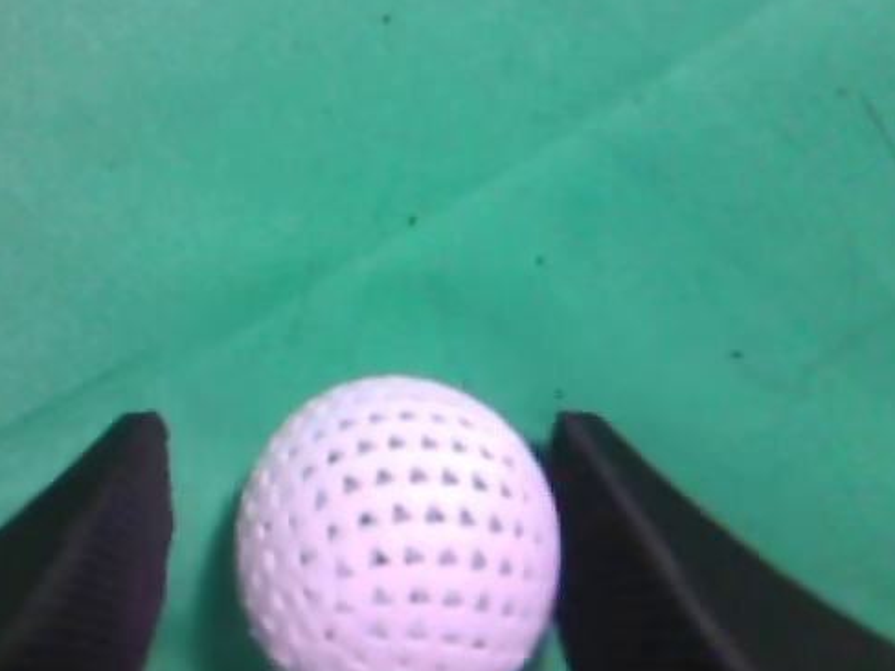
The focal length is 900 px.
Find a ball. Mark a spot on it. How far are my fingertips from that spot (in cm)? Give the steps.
Where the fingertips would meet: at (364, 483), depth ≈ 12.0 cm
Ball: at (401, 541), depth ≈ 9.8 cm
Forward = object depth - fingertip depth = 9.8 - 12.0 = -2.2 cm
Right of the fingertips ≈ 0.4 cm
Down from the fingertips ≈ 0.0 cm
Straight-line distance = √(forward² + right² + down²) = √((-2.2)² + 0.4² + 0.0²) = 2.2 cm
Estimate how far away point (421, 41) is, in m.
0.133
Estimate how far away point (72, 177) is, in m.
0.136
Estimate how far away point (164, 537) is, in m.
0.103
